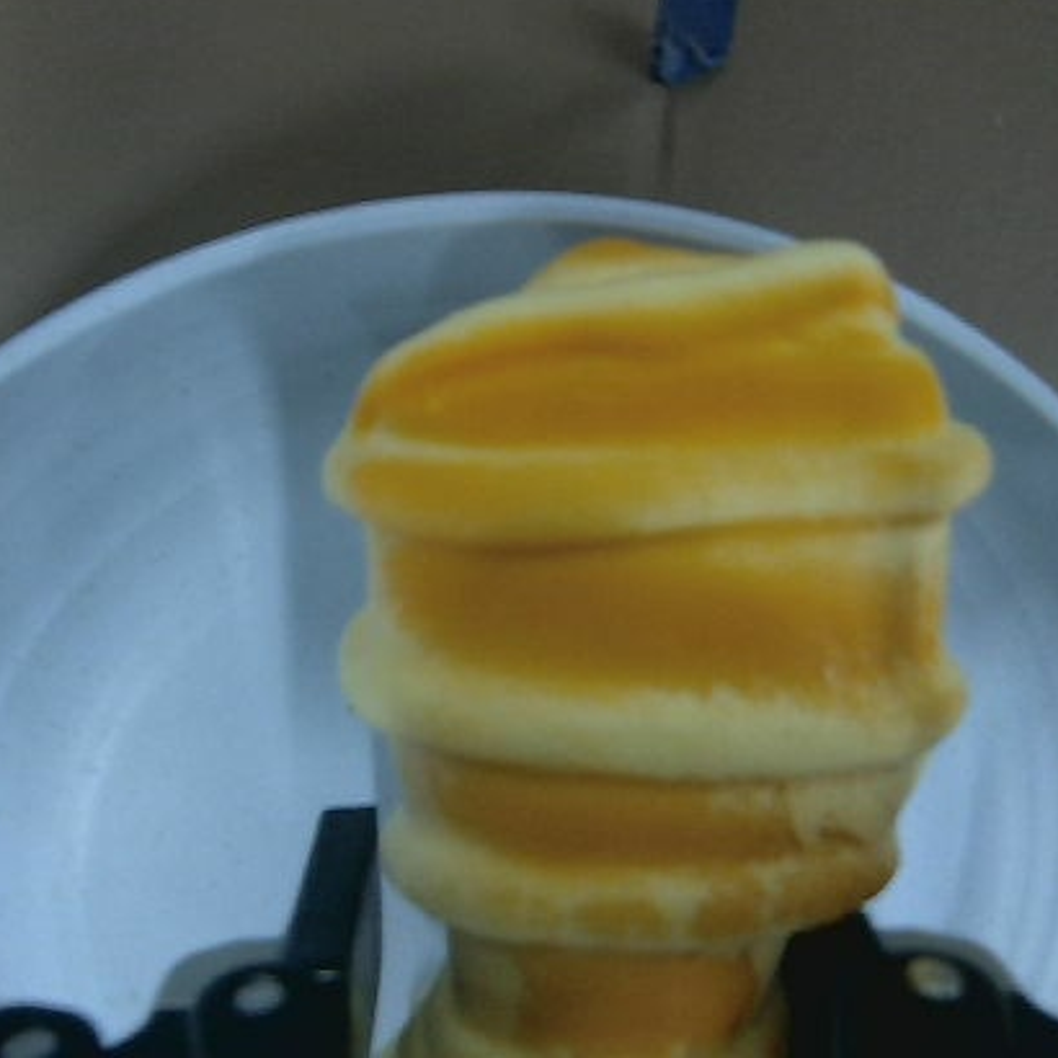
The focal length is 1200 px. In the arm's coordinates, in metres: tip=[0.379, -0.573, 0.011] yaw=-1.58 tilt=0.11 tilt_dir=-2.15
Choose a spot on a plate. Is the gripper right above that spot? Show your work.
Plate: pixel (27, 734)
Spot straight below the gripper: (543, 826)
Gap right in the image ≈ -0.069 m
Gap up in the image ≈ 0.020 m
Image right, in the arm's axes = (cos(yaw), sin(yaw)) = (cos(-1.58), sin(-1.58)) = (-0.009, -1.000)
Image up, in the arm's axes = (-sin(yaw), cos(yaw)) = (1.000, -0.009)
Move = gap right · image right + gap up · image up = -0.069 · (-0.009, -1.000) + 0.020 · (1.000, -0.009) = (0.021, 0.069) m
New position = tip + move = (0.379, -0.573) + (0.021, 0.069) = (0.400, -0.504) m
Length of the move = √(0.021² + 0.069²) = 0.072 m
Lined up (within 0.02 m)? 0.072 ≥ 0.02, so no
